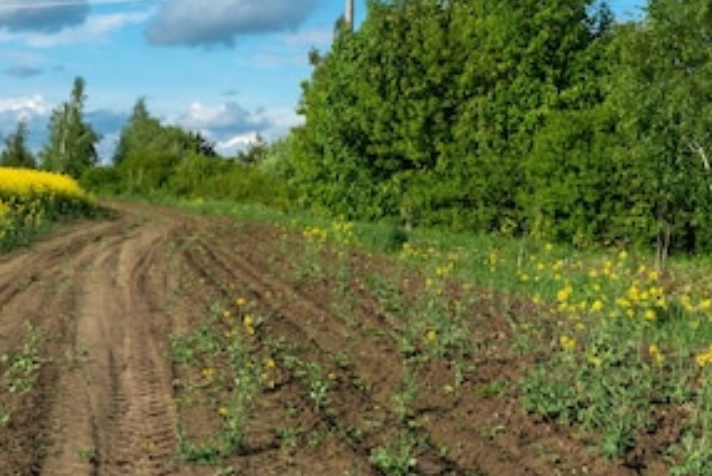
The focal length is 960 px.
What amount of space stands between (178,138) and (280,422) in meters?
67.5

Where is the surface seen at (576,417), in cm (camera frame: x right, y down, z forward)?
(172, 144, 802)

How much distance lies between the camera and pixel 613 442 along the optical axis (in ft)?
23.4

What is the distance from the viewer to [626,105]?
21.9 metres

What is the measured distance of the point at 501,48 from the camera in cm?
2590

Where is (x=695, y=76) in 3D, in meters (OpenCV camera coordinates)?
(6.90, -3.34, 21.38)

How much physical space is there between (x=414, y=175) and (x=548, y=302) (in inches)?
555

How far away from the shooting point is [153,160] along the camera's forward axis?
191 ft

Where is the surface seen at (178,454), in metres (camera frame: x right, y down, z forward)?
(-1.27, 1.55, 6.71)

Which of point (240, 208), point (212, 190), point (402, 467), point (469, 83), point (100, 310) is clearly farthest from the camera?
point (212, 190)

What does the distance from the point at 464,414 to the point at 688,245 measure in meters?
16.7

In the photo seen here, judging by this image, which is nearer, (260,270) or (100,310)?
(100,310)

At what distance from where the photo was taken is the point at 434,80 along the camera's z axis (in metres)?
26.7

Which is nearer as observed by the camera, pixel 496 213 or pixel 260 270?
pixel 260 270

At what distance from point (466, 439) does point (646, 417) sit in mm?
1466

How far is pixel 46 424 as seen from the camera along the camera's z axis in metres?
7.19

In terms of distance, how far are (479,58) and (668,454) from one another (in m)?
19.8

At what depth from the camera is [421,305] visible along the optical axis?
12489 mm

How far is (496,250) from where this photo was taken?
20.8 m

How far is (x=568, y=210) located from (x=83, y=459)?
17552 millimetres

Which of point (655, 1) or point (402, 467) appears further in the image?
point (655, 1)

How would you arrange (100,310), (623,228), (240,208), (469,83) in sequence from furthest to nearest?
(240,208)
(469,83)
(623,228)
(100,310)

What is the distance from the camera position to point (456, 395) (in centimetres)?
859
